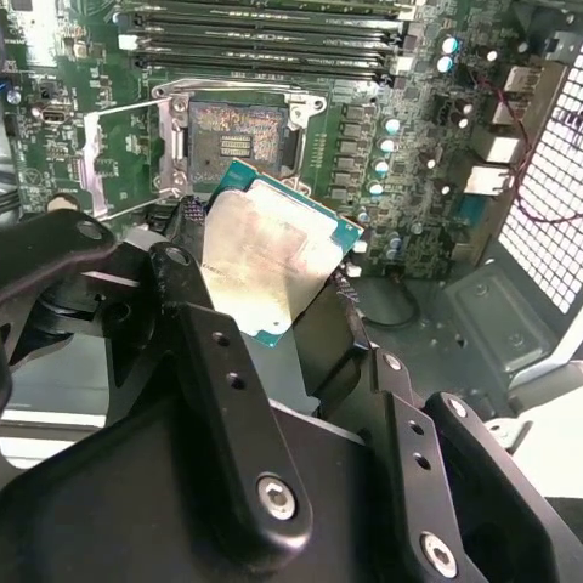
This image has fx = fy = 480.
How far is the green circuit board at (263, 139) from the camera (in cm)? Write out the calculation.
Physical span ~ 28.4 cm
Edges: (10, 139), (469, 139)
Apparent span = 469 - 10 = 459 px
Distance from the camera = focal length * physical span / apparent span = 480 * 28.4 / 459 = 29.7 cm
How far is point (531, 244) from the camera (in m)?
0.261
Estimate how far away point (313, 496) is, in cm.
7.3
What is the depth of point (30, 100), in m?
0.286
